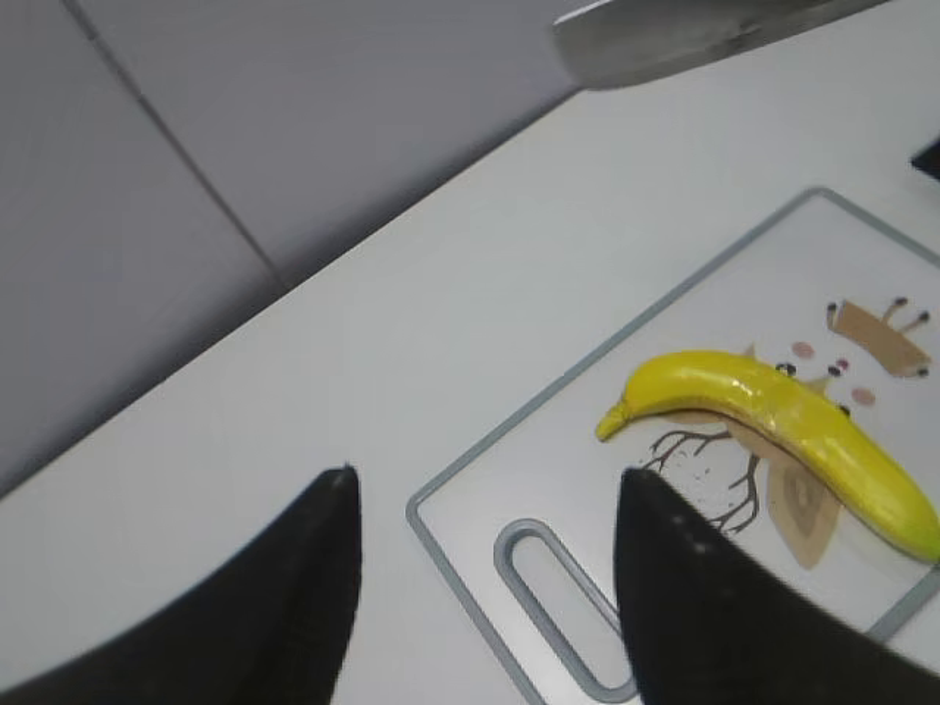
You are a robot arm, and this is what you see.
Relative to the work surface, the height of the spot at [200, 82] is 178 mm.
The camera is 429 mm above the work surface.
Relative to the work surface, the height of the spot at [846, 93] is 0 mm.
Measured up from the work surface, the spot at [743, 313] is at 0 mm.
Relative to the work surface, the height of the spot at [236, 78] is 165 mm.
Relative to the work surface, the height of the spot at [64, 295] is 108 mm.
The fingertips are 315 mm off the work surface.
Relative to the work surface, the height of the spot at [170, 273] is 70 mm.
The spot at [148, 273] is 81 mm above the work surface.
